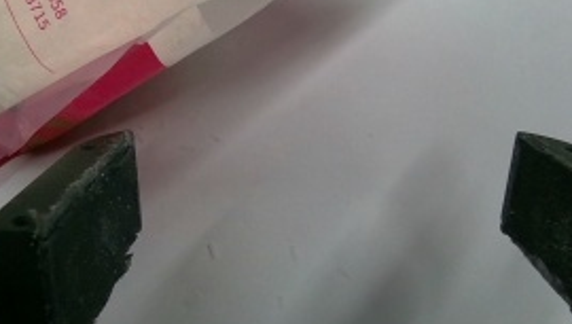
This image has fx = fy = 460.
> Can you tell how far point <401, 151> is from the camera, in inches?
5.8 in.
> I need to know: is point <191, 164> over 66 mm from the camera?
Yes.
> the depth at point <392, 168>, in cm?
14.3 cm.
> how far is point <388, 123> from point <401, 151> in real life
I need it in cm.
1.1 cm.
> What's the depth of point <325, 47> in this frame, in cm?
16.5 cm.
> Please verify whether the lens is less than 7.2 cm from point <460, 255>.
No.
